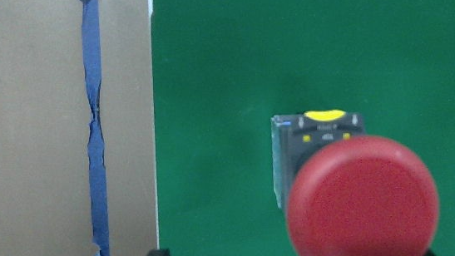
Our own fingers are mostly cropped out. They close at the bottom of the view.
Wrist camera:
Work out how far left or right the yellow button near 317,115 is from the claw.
Right: 1.1 centimetres.
